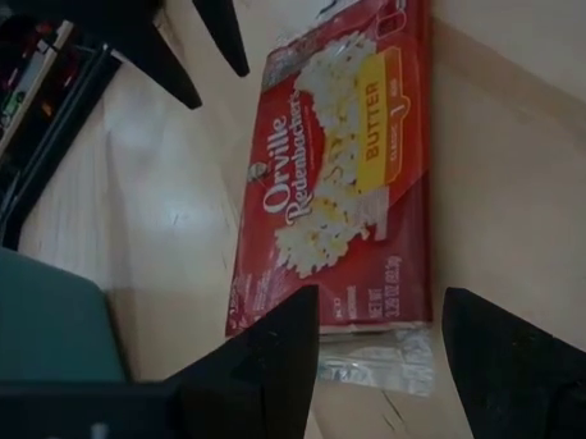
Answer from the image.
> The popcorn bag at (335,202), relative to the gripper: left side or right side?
Pretty sure it's left.
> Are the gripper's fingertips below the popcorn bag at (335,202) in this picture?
Yes.
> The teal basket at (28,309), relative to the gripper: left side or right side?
Pretty sure it's left.
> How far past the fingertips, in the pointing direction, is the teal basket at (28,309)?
Around 4.3 inches forward.
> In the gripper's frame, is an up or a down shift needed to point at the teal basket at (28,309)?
It's down.
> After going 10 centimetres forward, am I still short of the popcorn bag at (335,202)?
No.
